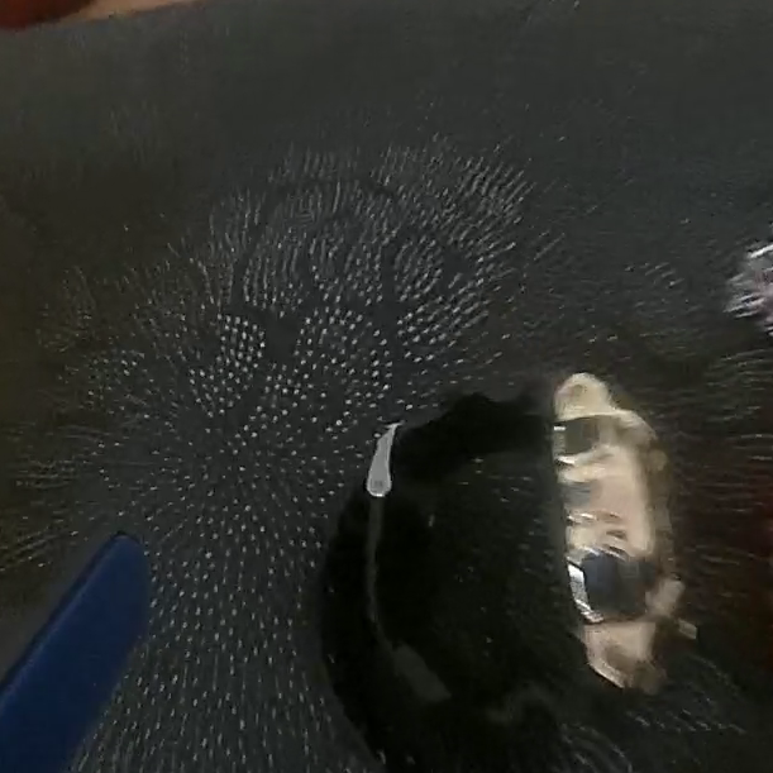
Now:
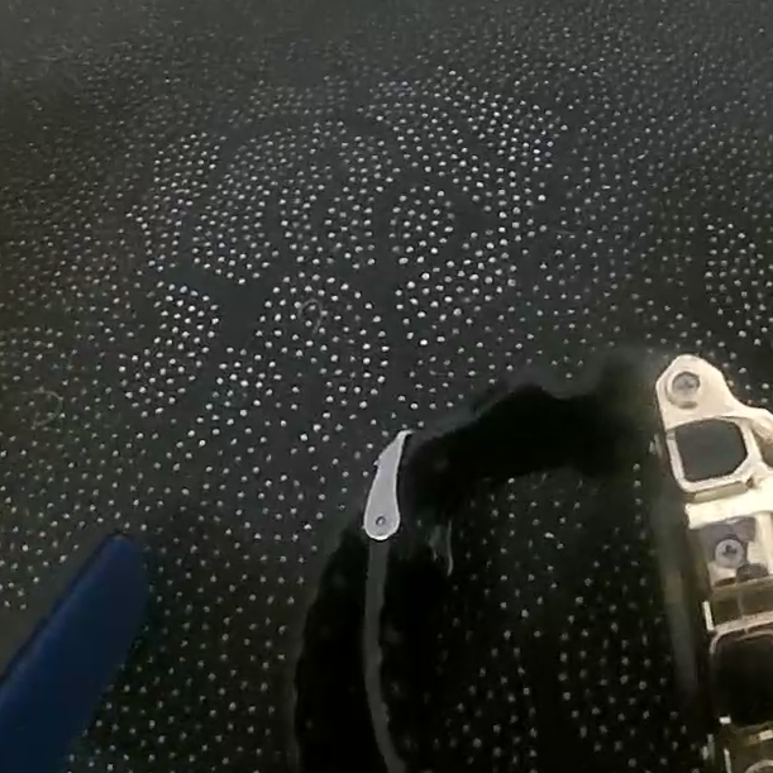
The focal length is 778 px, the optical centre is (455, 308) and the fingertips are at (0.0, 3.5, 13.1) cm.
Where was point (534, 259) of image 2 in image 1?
[504, 295]
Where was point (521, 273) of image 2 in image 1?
[493, 306]
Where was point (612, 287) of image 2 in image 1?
[562, 316]
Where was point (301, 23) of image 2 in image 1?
[322, 93]
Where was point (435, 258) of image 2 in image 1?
[428, 295]
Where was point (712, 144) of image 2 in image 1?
[655, 196]
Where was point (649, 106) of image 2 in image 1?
[605, 164]
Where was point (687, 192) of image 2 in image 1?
[630, 237]
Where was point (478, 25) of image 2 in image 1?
[469, 94]
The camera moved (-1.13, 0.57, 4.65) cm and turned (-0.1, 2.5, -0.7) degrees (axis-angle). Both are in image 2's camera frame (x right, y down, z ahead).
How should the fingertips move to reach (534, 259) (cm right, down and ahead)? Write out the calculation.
Match in image 1: (504, 295)
Lens distortion: small
Without the rotation = (504, 295) rotated by (0.1, -2.5, 0.7) degrees = (470, 294)
Shift in x = 470 - 534 = -64 px
Pixels from centre = 470 - 455 = 15 px
Depth = (focal length * move right - pixels from centre * move ahead) / shift = (778 * (-1.13) - 15 * 4.65) / (-64) = (-879.14 - 69.75) / (-64) = -948.89 / (-64) = 14.8 cm
Right of the camera = (x - centre x) * depth / focal length = (534 - 455) * 14.8 / 778 = 1.5 cm
Down from the camera = (y - centre y) * depth / focal length = (259 - 308) * 14.8 / 778 = -0.9 cm
Offset = (right, down, depth) - fingertips = (1.5, -0.9, 14.8) - (0.0, 3.5, 13.1) = (1.5, -4.4, 1.7) cm
If I closed now, would that point be between the fingertips? no
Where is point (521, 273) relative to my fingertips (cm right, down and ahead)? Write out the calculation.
Match in image 1: (493, 306)
Lens distortion: small
Without the rotation = (493, 306) rotated by (0.1, -2.5, 0.7) degrees = (459, 305)
Shift in x = 459 - 521 = -62 px
Pixels from centre = 459 - 455 = 4 px
Depth = (focal length * move right - pixels from centre * move ahead) / shift = (778 * (-1.13) - 4 * 4.65) / (-62) = (-879.14 - 18.6) / (-62) = -897.74 / (-62) = 14.5 cm
Right of the camera = (x - centre x) * depth / focal length = (521 - 455) * 14.5 / 778 = 1.2 cm
Down from the camera = (y - centre y) * depth / focal length = (273 - 308) * 14.5 / 778 = -0.7 cm
Offset = (right, down, depth) - fingertips = (1.2, -0.7, 14.5) - (0.0, 3.5, 13.1) = (1.2, -4.2, 1.4) cm
If I closed now, would that point be between the fingertips? no
